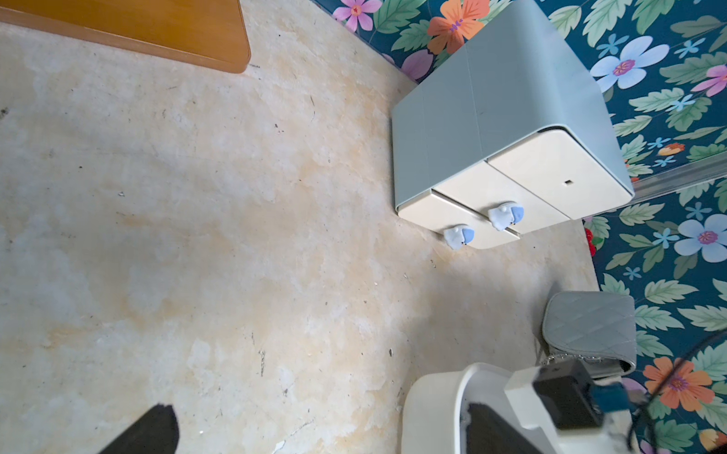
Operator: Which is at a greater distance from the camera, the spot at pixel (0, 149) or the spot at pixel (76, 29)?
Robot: the spot at pixel (76, 29)
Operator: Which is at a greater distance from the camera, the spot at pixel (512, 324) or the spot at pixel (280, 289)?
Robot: the spot at pixel (512, 324)
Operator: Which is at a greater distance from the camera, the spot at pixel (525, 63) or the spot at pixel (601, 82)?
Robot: the spot at pixel (601, 82)
